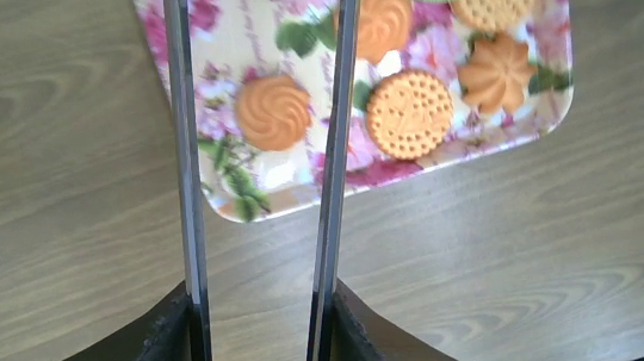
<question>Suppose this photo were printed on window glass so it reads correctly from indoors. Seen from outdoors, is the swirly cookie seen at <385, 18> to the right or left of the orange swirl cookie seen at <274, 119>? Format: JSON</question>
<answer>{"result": "left"}</answer>
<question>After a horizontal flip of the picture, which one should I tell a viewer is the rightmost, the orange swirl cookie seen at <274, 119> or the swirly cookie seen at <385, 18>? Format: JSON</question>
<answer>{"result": "the orange swirl cookie"}</answer>
